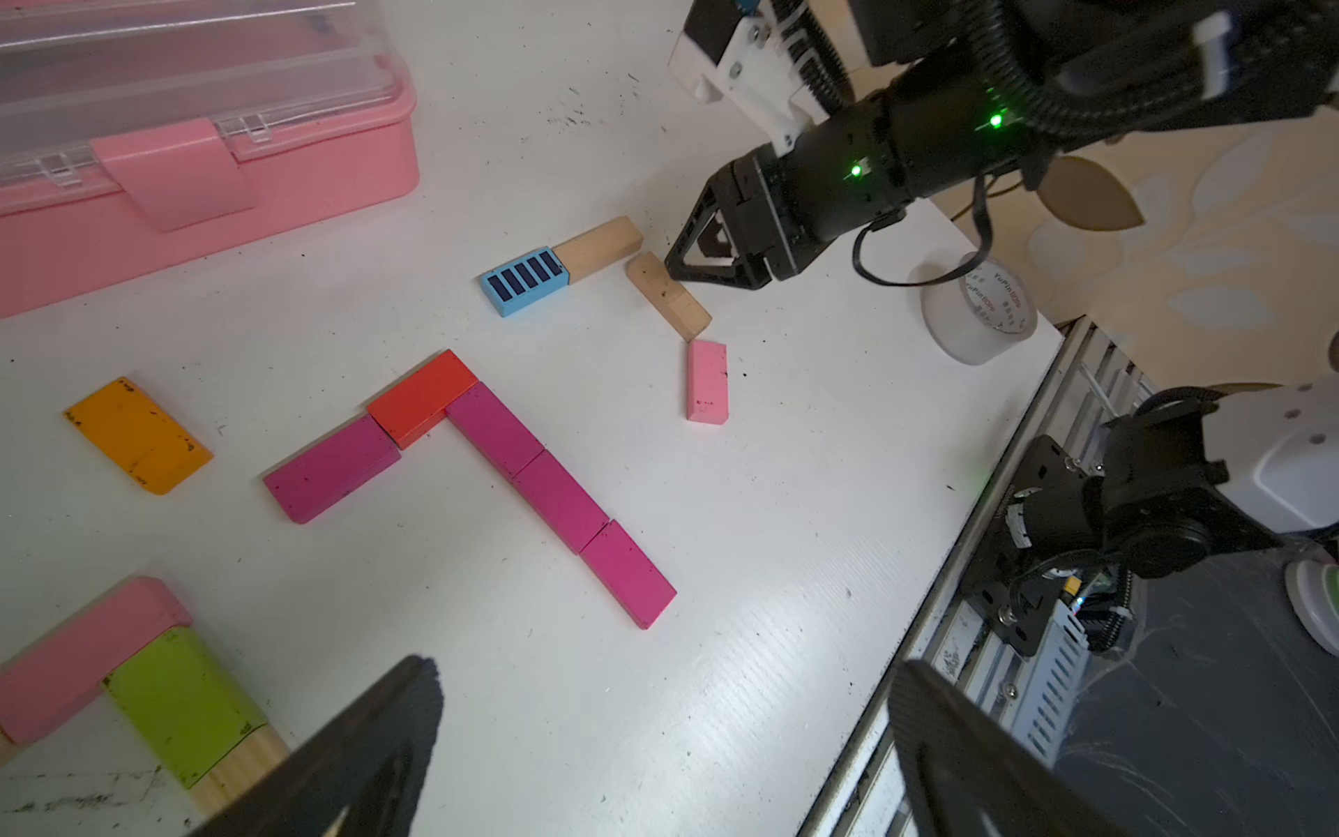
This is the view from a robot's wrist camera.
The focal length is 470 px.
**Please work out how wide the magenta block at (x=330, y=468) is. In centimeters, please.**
3.3 cm

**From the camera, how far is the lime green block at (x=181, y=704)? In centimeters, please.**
20.9 cm

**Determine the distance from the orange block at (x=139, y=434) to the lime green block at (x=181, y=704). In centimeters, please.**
12.8 cm

